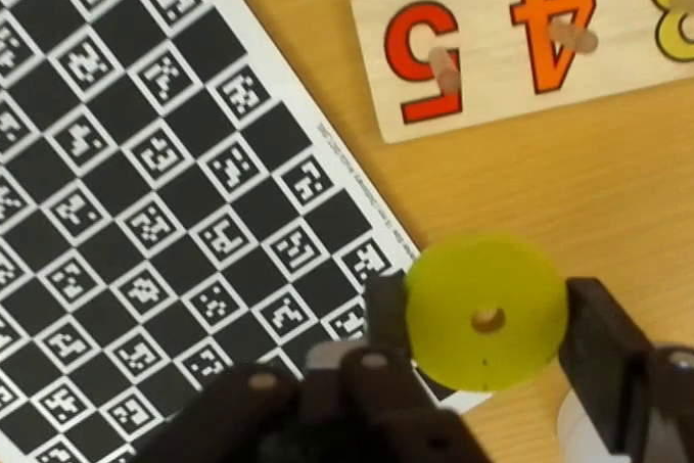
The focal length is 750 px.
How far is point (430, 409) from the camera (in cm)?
10.6
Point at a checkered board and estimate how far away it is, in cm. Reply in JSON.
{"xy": [12, 128], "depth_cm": 27.6}
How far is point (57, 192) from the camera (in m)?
0.28
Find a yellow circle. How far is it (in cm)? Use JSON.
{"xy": [484, 283], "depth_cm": 15.3}
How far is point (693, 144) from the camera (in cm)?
28.2
